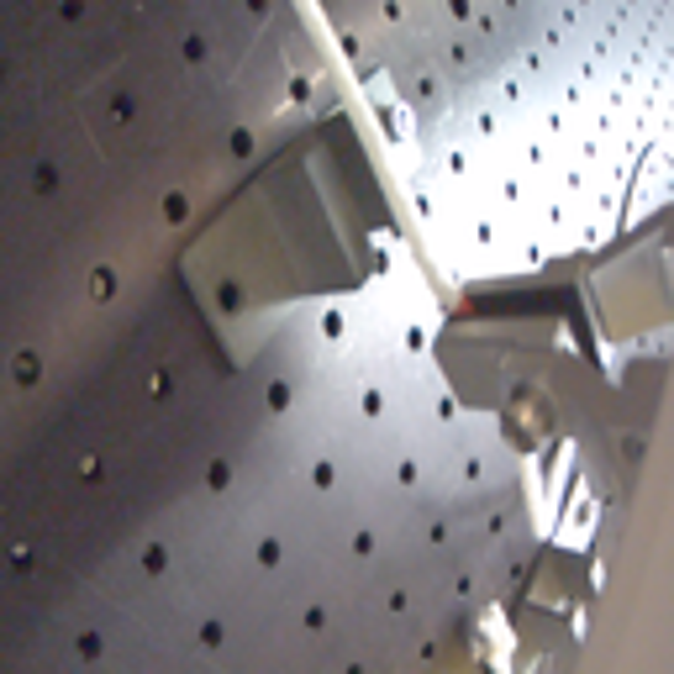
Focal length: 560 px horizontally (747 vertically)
**Assess if the grey bracket at x=276, y=234 is at a larger distance from the camera than point x=566, y=550. (Y/N)**
N

**Find the distance between point x=239, y=281 and the camera. (in mm) Digits only.**
145

**Next, the distance between point x=171, y=539 and the grey bracket at x=276, y=234. (in mm) Digits only.**
68

**Which sits further from the lens, point x=255, y=334 or point x=392, y=371?**
point x=392, y=371

**Let me know the depth of point x=118, y=550. (in mm) Digits only.**
129

